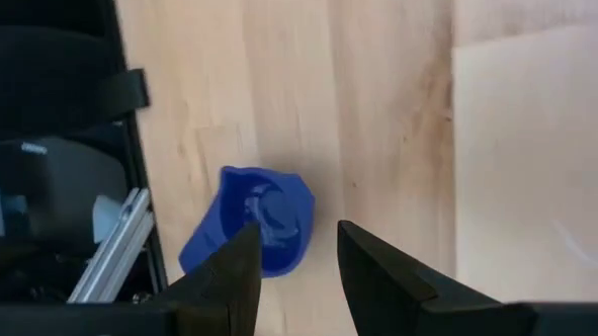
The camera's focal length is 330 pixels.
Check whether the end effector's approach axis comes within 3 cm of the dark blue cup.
yes

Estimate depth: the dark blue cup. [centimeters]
16 cm

